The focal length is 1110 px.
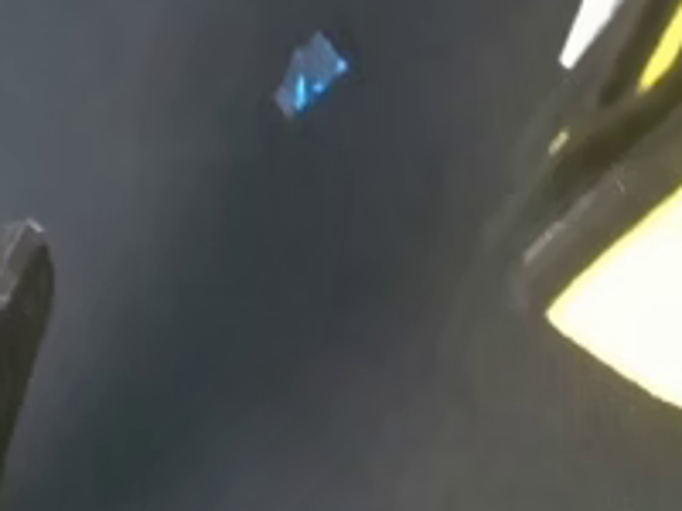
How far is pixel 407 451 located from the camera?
29.8 centimetres

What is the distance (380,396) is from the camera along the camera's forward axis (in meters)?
0.31

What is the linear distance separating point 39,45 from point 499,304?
232mm

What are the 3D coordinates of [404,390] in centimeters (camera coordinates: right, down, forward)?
(1.7, 3.7, 30.2)

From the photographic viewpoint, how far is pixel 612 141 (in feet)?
0.69

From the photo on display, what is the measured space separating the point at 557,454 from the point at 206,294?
13.4 cm

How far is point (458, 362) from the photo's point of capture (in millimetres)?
291

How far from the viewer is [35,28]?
1.420ft

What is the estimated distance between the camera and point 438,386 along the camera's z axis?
0.966 feet

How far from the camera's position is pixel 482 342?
28.7 cm

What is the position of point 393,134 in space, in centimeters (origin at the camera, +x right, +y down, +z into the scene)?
(1.5, -3.4, 31.5)

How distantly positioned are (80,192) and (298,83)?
10.7 cm

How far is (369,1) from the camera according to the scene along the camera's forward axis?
327mm

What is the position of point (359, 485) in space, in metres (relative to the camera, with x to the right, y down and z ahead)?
(0.005, 0.065, 0.307)

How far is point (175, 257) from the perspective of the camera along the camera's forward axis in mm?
366
